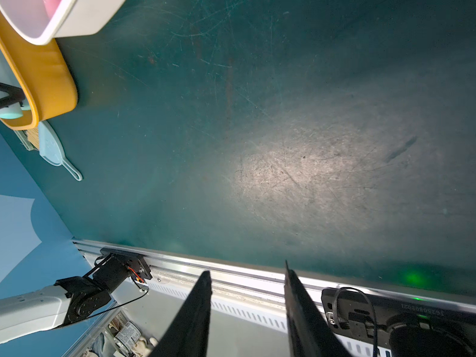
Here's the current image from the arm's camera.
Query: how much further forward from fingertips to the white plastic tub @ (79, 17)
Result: About 16.9 centimeters along the axis.
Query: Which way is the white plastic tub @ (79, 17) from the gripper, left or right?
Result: From what I can see, left.
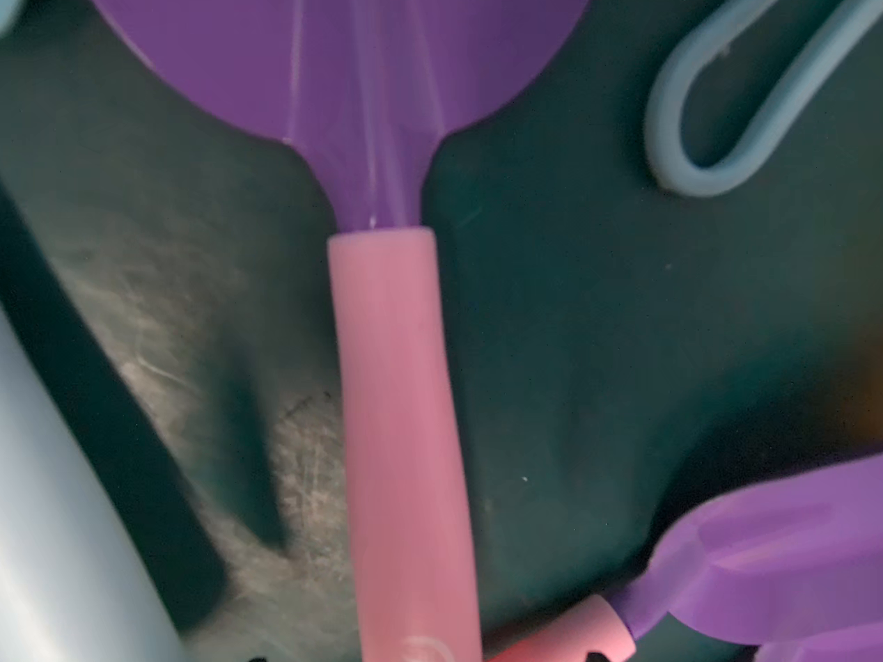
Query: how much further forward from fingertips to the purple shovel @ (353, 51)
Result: About 1.6 centimeters along the axis.
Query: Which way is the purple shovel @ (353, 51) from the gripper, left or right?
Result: From what I can see, left.
